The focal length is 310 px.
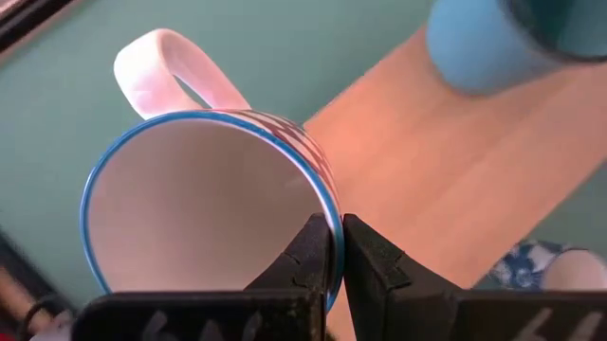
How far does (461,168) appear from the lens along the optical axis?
26.0 cm

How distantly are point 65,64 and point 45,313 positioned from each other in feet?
0.95

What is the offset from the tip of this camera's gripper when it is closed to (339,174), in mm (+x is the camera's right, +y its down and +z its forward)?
(16, -18, 139)

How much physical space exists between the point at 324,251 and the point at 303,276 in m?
0.01

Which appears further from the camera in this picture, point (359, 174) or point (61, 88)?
point (61, 88)

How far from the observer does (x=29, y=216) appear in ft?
1.18

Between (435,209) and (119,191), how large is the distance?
23.0cm

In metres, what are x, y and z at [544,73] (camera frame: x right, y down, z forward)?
(0.145, -0.061, 0.185)

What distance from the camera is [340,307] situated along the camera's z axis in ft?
0.80

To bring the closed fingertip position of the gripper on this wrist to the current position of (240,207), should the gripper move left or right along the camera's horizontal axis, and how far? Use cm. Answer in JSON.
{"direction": "left", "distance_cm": 4.0}

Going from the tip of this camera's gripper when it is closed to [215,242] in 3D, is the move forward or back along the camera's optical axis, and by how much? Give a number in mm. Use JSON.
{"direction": "forward", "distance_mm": 24}

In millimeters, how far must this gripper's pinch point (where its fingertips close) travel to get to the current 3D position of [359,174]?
146

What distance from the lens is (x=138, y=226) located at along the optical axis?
0.11m

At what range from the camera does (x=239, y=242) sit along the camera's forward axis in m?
0.14

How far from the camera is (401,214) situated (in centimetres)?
25.3

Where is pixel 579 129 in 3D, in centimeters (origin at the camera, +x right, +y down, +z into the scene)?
(24.4, -3.9, 27.1)

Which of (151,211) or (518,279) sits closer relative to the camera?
(151,211)

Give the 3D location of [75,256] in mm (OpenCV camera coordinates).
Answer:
(-276, 99, 363)

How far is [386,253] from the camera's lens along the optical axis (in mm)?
74

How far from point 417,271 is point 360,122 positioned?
19.8cm

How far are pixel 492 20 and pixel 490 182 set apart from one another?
0.453 ft

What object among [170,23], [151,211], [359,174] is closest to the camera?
[151,211]

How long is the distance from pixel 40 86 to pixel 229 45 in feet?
0.76

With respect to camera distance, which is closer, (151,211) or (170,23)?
(151,211)

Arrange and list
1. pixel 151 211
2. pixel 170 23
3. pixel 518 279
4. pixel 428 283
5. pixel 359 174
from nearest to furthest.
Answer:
pixel 428 283
pixel 151 211
pixel 359 174
pixel 518 279
pixel 170 23

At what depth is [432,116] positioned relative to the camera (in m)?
0.26

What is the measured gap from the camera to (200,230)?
0.429 ft
